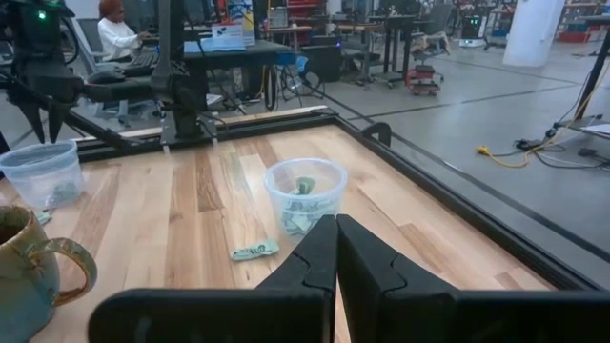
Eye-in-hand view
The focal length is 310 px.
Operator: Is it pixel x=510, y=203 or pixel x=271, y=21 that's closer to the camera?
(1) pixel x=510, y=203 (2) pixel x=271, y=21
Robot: 1
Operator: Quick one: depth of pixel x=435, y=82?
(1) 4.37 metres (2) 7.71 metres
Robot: 1
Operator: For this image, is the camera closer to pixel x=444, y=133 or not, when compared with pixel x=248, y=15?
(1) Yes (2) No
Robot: 2
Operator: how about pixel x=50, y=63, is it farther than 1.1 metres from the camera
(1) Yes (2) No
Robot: 2
